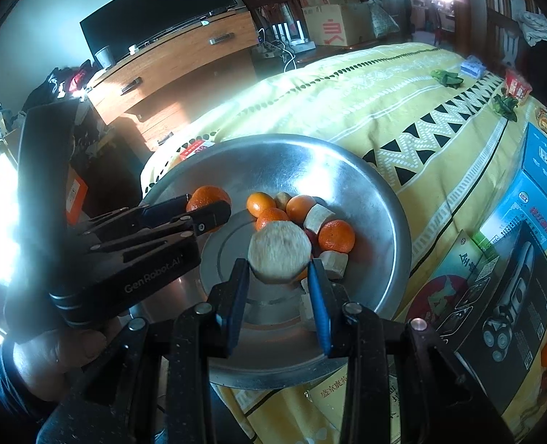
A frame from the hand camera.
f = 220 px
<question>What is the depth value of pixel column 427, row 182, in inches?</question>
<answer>10.6</answer>
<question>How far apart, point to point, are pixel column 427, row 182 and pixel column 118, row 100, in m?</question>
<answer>1.046</answer>
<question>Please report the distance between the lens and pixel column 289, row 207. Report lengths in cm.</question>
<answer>27.7</answer>
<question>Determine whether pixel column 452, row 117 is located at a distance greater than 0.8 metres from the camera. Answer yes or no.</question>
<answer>no</answer>
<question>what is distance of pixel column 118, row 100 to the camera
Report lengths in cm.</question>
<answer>64.8</answer>
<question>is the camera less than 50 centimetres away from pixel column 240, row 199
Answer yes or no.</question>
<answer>yes</answer>
